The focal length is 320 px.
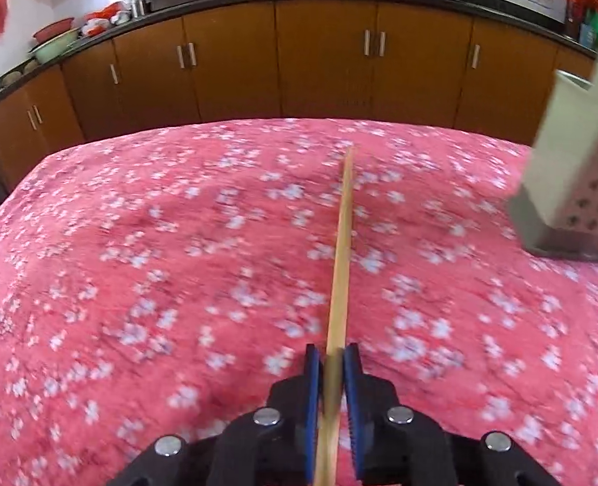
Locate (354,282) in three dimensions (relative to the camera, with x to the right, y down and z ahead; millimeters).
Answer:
(27, 19, 153)

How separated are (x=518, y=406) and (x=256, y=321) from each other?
0.125 m

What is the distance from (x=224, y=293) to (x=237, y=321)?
18 millimetres

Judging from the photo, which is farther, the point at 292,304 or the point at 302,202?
the point at 302,202

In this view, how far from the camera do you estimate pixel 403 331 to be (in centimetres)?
13.2

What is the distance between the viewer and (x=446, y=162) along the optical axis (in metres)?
0.226

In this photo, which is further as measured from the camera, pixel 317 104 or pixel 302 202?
pixel 317 104

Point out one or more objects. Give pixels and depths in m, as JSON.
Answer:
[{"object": "red flower-print tablecloth", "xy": [123, 276], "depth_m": 0.165}]

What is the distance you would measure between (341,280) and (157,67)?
1.493 metres

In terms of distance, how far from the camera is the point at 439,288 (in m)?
0.147

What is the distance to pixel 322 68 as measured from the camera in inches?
45.97

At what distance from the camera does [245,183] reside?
215 millimetres

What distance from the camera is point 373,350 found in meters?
0.127

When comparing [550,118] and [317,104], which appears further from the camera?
[317,104]

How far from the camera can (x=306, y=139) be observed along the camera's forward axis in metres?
0.255

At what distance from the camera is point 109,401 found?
0.114 metres

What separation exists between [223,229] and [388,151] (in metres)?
0.141

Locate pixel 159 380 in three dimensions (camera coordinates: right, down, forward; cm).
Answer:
(-6.3, 5.8, 12.2)
